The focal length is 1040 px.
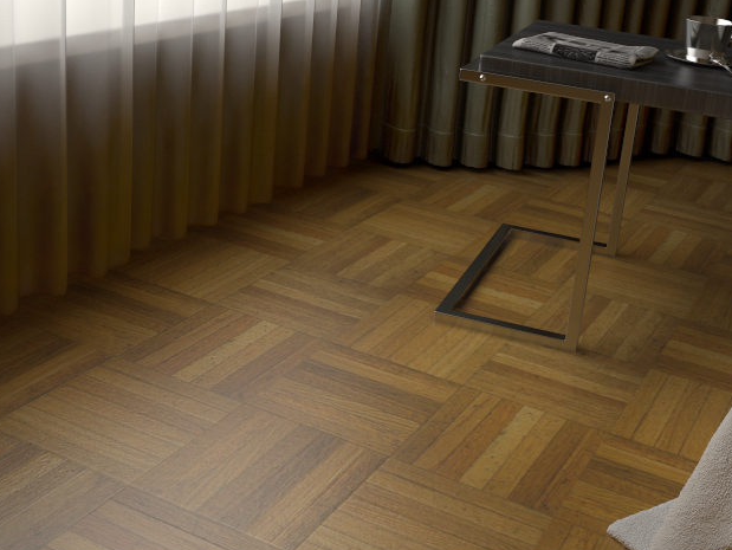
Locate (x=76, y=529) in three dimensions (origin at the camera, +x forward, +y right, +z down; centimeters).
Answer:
(139, -36, 32)

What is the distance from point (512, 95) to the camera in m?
2.81

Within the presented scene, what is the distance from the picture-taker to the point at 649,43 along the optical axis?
2.09 m

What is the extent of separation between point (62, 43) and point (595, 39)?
3.37ft

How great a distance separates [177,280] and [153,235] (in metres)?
0.14

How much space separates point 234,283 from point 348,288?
0.22m

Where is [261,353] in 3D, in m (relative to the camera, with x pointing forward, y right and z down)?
(1.85, -0.18, 0.13)

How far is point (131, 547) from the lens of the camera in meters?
1.37

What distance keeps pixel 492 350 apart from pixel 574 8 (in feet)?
4.17

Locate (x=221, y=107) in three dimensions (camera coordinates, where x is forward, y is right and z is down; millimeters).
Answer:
(2179, -300, -350)

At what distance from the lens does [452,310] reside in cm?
201

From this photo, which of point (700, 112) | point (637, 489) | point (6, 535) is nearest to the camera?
point (6, 535)

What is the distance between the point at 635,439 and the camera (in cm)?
167

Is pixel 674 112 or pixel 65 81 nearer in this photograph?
pixel 65 81

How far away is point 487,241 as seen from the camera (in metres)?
2.42

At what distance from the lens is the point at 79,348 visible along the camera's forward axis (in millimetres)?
1822

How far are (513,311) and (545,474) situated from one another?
1.83 ft

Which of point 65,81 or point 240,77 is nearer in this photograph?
point 65,81

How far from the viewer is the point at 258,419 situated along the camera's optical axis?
1655mm

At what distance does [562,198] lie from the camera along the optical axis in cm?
275

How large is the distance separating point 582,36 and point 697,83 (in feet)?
1.33

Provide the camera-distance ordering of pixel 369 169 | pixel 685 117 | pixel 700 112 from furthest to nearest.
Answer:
pixel 685 117 → pixel 369 169 → pixel 700 112

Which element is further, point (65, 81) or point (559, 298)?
point (559, 298)
